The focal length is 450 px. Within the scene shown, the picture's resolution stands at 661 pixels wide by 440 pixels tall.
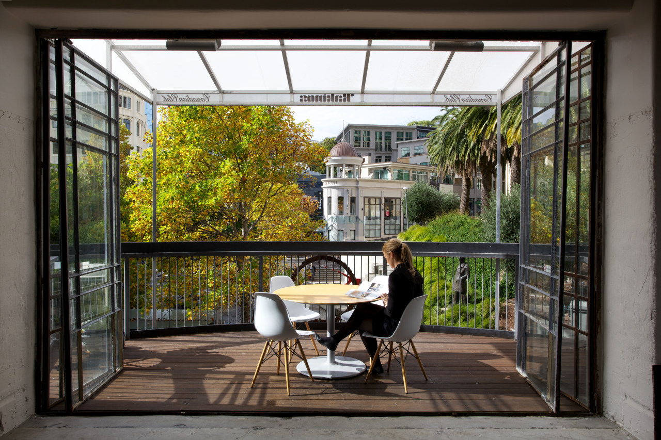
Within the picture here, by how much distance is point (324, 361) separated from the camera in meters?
4.54

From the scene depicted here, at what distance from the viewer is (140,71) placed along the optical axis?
19.9 ft

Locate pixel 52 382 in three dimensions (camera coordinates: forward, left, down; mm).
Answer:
(3408, 2115, 1239)

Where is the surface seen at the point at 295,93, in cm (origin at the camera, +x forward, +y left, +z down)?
(641, 51, -182)

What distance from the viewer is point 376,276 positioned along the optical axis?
4930 millimetres

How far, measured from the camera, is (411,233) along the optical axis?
25875 mm

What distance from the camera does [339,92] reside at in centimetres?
638

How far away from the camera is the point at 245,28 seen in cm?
323

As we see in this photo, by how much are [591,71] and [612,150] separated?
0.62 m

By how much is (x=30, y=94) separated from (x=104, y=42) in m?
2.36

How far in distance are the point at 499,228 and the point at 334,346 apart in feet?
10.9

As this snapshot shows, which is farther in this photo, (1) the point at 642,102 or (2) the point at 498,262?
(2) the point at 498,262

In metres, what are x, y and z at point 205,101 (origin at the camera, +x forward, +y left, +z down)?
(6.44, 1.80, -1.71)

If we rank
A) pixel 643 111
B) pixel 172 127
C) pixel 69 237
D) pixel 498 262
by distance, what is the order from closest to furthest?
pixel 643 111 → pixel 69 237 → pixel 498 262 → pixel 172 127

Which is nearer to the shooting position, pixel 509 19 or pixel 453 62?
pixel 509 19

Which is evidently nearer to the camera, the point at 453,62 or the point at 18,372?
the point at 18,372

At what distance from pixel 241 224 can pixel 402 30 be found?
557 inches

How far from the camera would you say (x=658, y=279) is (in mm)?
2785

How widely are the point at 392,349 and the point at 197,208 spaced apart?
13043 mm

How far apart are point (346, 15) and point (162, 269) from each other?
1038cm

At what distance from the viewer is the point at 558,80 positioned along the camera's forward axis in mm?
3498

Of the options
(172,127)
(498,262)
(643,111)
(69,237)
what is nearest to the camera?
(643,111)

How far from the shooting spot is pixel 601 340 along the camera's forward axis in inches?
129
